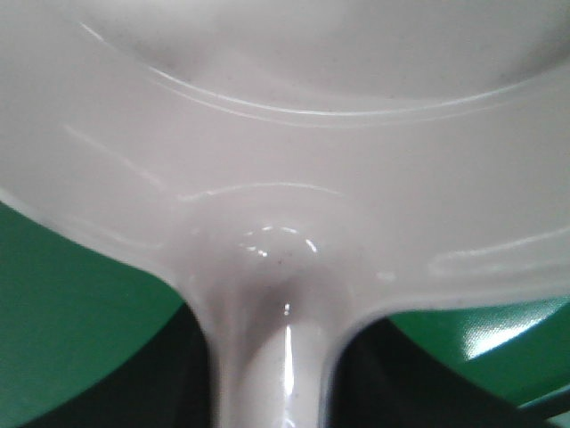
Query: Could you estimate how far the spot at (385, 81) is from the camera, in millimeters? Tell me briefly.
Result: The range from the camera to the spot at (385, 81) is 113 millimeters.
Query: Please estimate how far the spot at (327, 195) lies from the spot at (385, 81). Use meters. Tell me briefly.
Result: The spot at (385, 81) lies at a distance from the spot at (327, 195) of about 0.033 meters.
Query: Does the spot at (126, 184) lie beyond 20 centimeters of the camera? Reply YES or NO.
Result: NO.
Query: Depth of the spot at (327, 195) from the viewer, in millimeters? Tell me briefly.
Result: The camera sees the spot at (327, 195) at a depth of 113 millimeters.
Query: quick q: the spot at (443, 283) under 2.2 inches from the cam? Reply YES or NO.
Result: NO.
